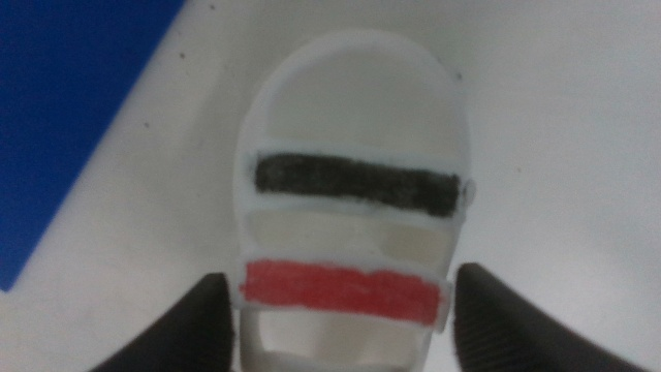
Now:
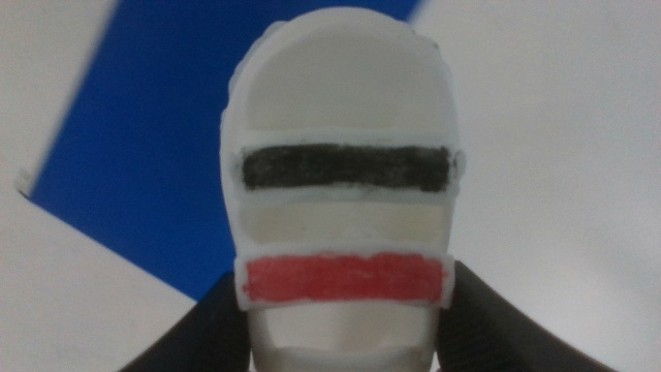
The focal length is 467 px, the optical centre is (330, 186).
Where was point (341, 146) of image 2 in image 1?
moved
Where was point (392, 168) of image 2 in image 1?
moved
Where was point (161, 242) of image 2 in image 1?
out of view
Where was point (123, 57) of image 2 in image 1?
out of view
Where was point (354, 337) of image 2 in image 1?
moved
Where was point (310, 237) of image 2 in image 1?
moved
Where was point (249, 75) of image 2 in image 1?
moved
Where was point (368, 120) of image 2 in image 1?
moved
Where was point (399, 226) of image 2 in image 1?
moved
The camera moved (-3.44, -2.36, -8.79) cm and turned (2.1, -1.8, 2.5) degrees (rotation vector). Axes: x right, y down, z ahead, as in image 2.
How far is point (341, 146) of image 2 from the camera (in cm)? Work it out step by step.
Match in image 1: it moved, so can't triangulate
Depth by eye ≈ 9.5 cm
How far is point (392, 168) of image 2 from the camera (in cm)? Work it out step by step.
Match in image 1: it moved, so can't triangulate
Depth by eye ≈ 9.6 cm
